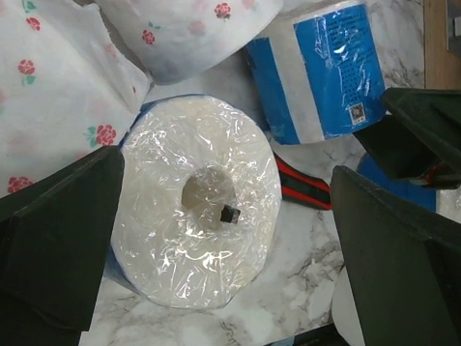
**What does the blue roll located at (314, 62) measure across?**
10.1 cm.

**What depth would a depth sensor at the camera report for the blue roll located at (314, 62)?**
28.7 cm.

